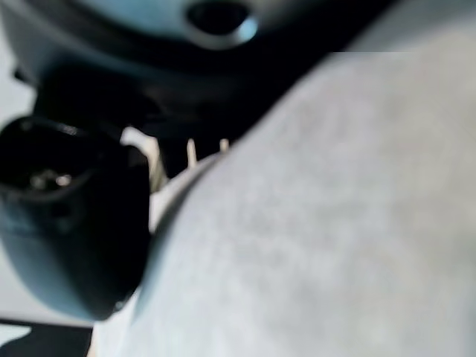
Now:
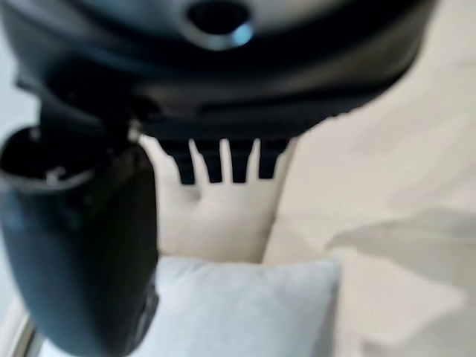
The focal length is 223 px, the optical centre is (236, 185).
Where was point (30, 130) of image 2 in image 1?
on the gripper
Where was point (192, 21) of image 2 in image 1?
on the gripper
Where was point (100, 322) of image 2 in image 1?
on the gripper
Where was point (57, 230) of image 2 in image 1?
on the gripper
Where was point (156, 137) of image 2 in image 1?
on the gripper
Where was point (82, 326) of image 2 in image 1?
on the gripper
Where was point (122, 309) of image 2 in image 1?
on the gripper
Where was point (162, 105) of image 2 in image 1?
on the gripper
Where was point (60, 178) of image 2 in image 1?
on the gripper
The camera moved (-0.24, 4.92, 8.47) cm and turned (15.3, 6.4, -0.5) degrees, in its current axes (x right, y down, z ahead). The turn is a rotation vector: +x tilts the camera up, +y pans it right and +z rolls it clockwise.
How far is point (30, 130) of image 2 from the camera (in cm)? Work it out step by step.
Same point in image 1: it moves with the camera, so can't triangulate
Depth by eye ≈ 5.8 cm
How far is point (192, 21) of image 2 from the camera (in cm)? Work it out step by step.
Same point in image 1: it moves with the camera, so can't triangulate
Depth by eye ≈ 4.4 cm
